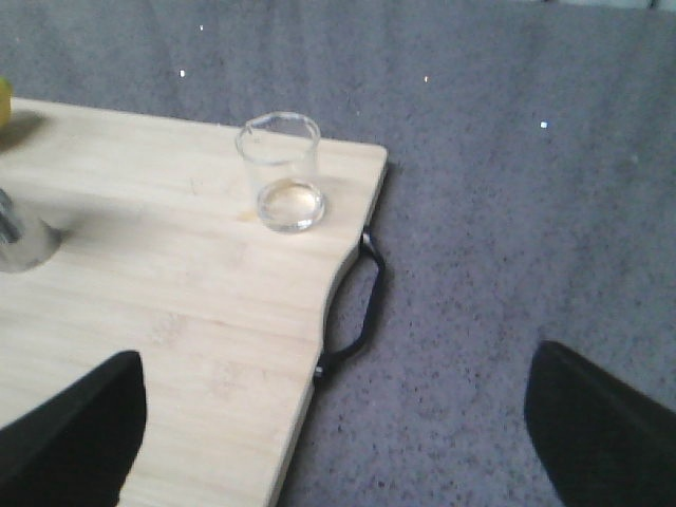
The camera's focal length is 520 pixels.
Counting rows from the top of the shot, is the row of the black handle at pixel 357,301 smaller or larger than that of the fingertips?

Smaller.

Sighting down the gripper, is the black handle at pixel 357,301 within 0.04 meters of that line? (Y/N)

N.

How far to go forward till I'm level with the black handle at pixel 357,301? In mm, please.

178 millimeters.

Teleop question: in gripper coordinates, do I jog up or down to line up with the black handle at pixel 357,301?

Down.

